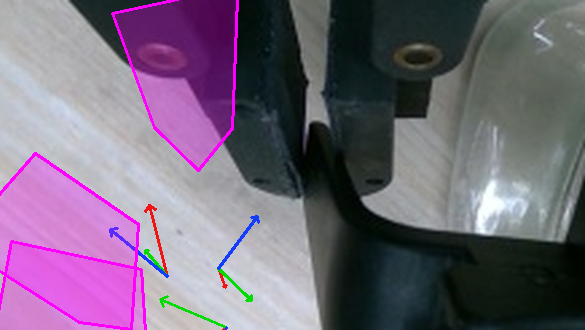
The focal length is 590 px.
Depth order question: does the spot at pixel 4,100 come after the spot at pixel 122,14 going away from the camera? Yep.
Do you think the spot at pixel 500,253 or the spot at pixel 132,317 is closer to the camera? I'd say the spot at pixel 500,253.
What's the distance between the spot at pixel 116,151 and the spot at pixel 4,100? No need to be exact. Just about 26 millimeters.
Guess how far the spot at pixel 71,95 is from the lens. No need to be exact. Roughly 135 millimeters.
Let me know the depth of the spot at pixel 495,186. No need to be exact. Somewhere near 129 millimeters.
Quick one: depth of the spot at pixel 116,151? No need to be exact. Depth: 139 millimeters.
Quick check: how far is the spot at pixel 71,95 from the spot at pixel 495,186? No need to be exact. 96 millimeters
